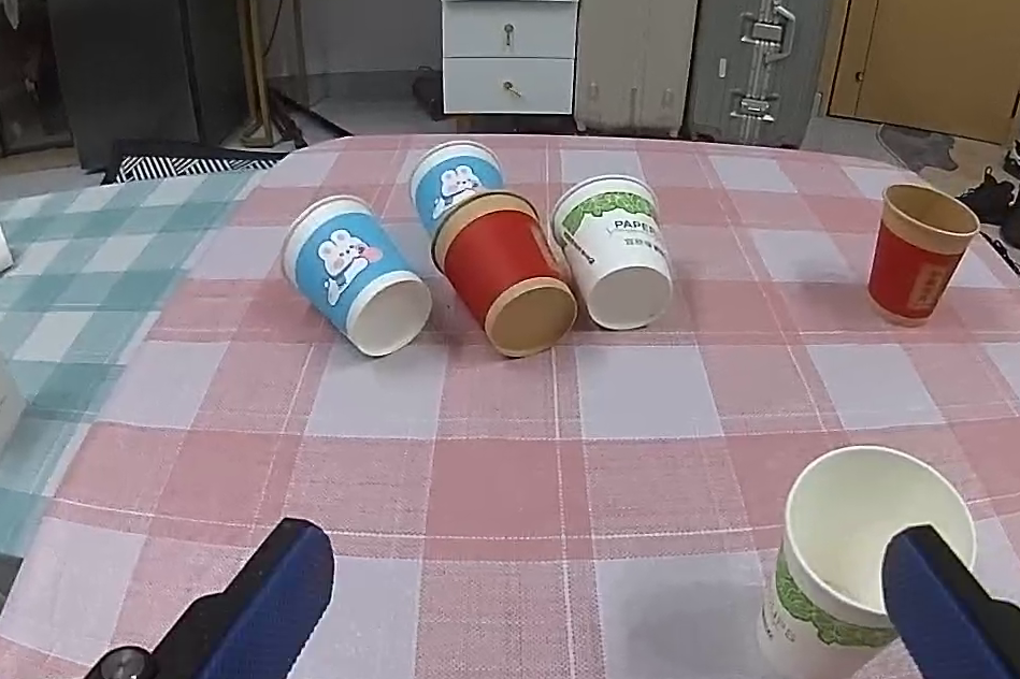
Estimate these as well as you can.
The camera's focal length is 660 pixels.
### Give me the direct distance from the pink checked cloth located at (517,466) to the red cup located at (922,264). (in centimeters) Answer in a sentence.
A string stretched from the pink checked cloth located at (517,466) to the red cup located at (922,264) would measure 29.7cm.

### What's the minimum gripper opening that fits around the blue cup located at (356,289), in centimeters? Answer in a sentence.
The width across the blue cup located at (356,289) works out to 6.2cm.

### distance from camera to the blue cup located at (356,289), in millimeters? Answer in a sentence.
The camera sees the blue cup located at (356,289) at a depth of 350mm.

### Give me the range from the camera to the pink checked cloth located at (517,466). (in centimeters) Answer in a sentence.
Looking through the camera, the pink checked cloth located at (517,466) is about 32.6cm away.

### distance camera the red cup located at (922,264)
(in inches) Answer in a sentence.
In this image, the depth of the red cup located at (922,264) is roughly 16.2in.

